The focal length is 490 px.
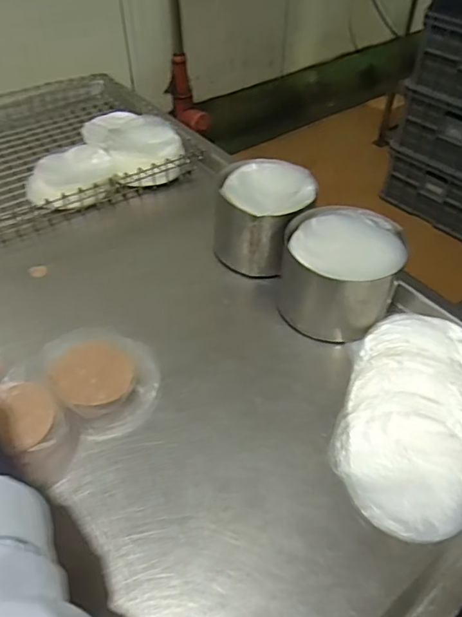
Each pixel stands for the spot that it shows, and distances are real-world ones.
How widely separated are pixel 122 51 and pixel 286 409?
1.959 meters

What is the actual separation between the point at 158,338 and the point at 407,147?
64.17 inches

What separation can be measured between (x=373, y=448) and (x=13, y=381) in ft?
1.264

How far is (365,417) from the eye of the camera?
52.4cm

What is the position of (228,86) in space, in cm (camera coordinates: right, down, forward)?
(-1.1, -105.9, 234.0)

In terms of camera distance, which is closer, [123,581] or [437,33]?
[123,581]

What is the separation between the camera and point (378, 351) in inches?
22.17

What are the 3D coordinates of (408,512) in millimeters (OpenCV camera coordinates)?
(172, 197, 475)

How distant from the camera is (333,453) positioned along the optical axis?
0.511m

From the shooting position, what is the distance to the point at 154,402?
0.542m

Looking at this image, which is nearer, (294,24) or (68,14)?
(68,14)

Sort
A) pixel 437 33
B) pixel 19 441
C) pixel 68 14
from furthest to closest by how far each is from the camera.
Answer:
pixel 68 14, pixel 437 33, pixel 19 441

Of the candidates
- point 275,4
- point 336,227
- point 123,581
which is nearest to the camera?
point 123,581

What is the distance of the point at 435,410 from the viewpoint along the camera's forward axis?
0.519 meters

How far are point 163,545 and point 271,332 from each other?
0.278 m

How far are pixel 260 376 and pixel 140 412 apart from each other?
14.4cm

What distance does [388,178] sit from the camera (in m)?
2.037

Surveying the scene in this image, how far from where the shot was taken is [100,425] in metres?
0.524

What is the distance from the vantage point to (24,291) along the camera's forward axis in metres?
0.680

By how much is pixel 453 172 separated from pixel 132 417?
1.700 m

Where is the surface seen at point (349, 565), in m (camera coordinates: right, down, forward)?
(0.107, 0.233, 0.445)

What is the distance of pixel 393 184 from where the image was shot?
202.7 cm
